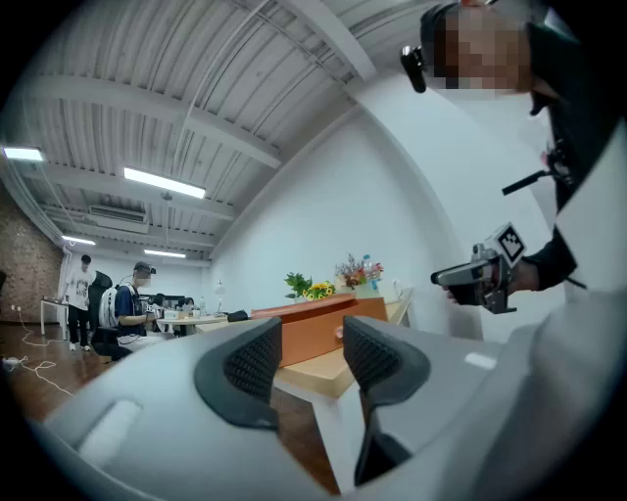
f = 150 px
What is the distance between the camera and the spot at (261, 174)? Tell me briefly.
Close to 2.38 metres.

What is the distance between the spot at (247, 126) and the spot at (378, 291), measured point to point? Answer in a sentence.
That's roughly 2.41 metres.

How far is the spot at (183, 248) to the spot at (265, 172)? Tell me briefly.
Around 4.06 metres.

Tell me the distance between the spot at (309, 113) and the spot at (216, 164). Tell me briefly.
Estimated: 1.66 metres.

Depth reading at the spot at (265, 172)? Tell me briefly.
2.30 metres from the camera.

Is the spot at (309, 113) in excess of 1 metre from the lens? Yes or no?
Yes

